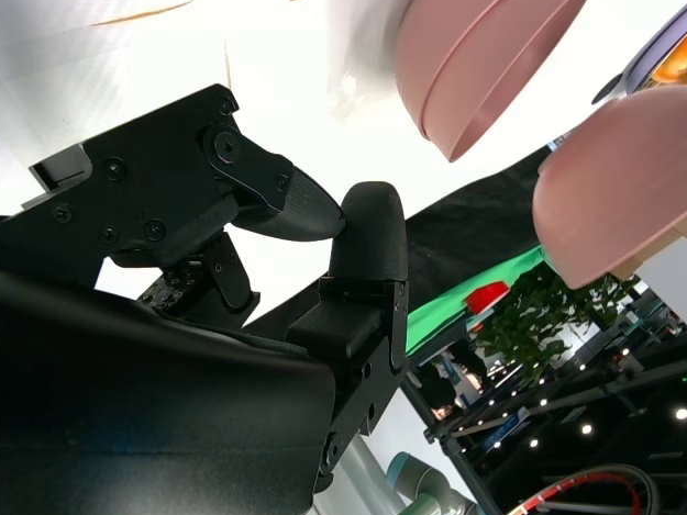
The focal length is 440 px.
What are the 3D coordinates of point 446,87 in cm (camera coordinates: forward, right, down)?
(26.0, 6.2, -10.3)

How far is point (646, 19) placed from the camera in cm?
54.1

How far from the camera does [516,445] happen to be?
4489 millimetres

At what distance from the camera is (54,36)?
165 mm

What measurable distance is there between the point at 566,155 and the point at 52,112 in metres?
0.266

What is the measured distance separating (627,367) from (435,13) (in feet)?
17.645

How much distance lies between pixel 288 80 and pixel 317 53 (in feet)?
0.077

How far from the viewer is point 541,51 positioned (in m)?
0.304

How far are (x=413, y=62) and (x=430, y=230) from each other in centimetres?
60.8

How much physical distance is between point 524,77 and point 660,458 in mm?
4459

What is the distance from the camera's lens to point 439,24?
254mm

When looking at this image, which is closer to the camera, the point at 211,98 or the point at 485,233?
the point at 211,98

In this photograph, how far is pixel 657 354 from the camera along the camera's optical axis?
4.451 metres

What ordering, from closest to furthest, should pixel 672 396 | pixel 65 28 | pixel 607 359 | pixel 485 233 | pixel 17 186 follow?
pixel 65 28 → pixel 17 186 → pixel 485 233 → pixel 672 396 → pixel 607 359

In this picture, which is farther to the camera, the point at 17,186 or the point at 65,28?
the point at 17,186

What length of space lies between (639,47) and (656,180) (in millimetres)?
535

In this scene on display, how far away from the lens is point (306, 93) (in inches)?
11.05

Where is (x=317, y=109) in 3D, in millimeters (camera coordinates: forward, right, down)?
(300, -18, -103)

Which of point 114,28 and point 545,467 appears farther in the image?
point 545,467

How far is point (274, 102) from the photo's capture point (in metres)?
0.269

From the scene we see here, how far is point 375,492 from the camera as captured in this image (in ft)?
6.849

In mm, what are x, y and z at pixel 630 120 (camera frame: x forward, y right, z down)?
(226, 152, -73)

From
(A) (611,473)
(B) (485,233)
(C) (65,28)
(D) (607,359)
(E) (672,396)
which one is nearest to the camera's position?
(C) (65,28)
